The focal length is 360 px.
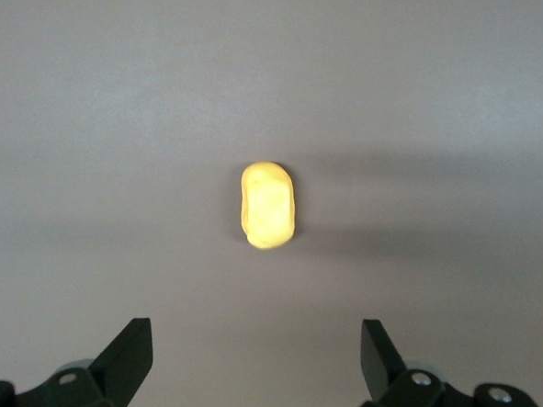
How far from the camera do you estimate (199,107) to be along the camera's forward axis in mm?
379

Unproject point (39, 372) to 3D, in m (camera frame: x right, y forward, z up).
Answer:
(-0.297, 0.457, -0.217)

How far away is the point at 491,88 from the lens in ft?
1.18

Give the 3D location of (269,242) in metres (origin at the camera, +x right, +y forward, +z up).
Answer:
(-0.002, 0.355, -0.038)

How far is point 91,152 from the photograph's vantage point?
0.40m

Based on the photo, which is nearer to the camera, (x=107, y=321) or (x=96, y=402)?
(x=96, y=402)

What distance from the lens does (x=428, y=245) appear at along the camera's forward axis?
39.4cm

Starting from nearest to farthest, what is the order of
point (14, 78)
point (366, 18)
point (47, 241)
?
point (366, 18)
point (14, 78)
point (47, 241)

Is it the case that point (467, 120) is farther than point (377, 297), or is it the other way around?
point (377, 297)

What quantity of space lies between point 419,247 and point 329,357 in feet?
0.56

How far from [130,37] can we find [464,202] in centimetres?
39.5

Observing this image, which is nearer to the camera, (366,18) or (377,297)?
(366,18)

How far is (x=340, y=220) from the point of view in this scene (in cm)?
39.5

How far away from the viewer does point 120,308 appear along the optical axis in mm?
432

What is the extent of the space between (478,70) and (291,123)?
19.7 cm

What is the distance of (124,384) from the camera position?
0.12 meters

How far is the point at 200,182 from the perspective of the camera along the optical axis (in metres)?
0.40

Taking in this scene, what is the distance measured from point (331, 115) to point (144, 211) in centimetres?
23.2

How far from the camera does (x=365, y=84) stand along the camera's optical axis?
36.5 cm

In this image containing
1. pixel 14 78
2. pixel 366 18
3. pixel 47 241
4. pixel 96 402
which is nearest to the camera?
pixel 96 402

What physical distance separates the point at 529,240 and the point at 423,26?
0.851 ft

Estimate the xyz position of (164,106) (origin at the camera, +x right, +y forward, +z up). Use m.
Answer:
(-0.114, 0.381, 0.103)

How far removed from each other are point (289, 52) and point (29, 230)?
1.175ft
